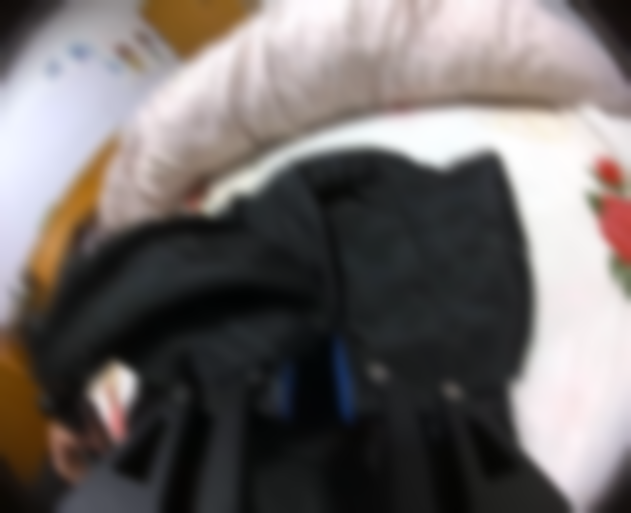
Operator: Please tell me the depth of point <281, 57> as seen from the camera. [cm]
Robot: 33.5
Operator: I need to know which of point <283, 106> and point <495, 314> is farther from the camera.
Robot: point <283, 106>
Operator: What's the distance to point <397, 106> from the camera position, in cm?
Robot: 35.6
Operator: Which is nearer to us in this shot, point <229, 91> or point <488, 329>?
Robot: point <488, 329>
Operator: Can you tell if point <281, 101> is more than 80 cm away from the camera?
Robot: Nope
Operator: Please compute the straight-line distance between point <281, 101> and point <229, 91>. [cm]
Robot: 11.2
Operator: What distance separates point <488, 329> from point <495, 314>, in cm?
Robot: 1.0
